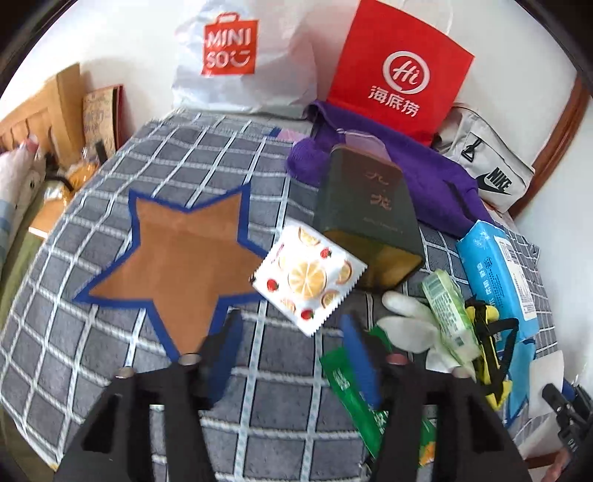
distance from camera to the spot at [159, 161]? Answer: 8.6 inches
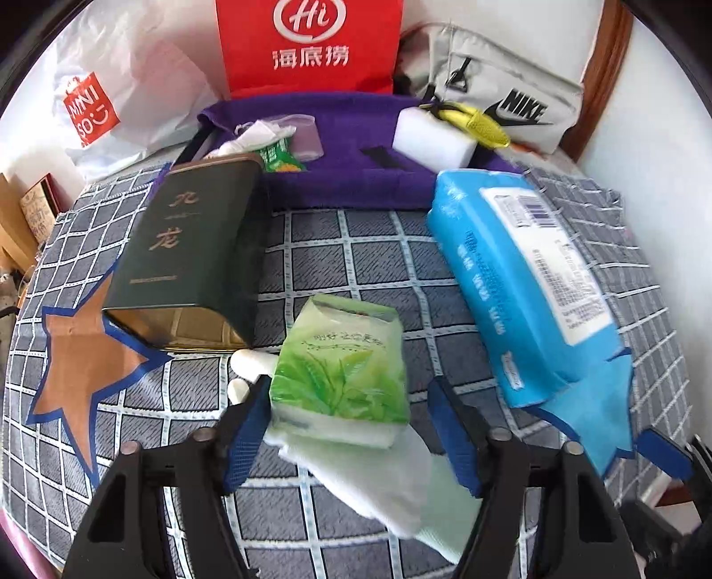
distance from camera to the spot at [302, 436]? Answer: 4.1 inches
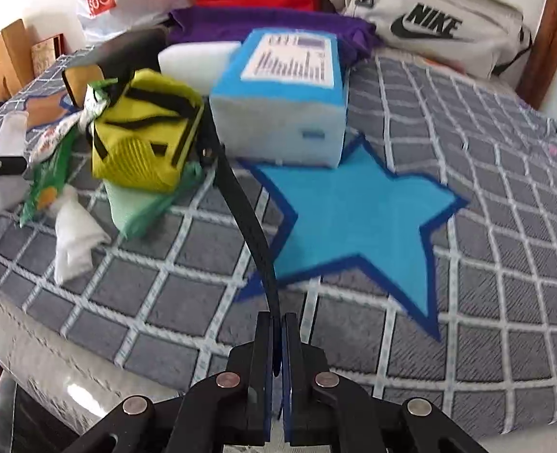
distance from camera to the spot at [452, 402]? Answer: 4.5 inches
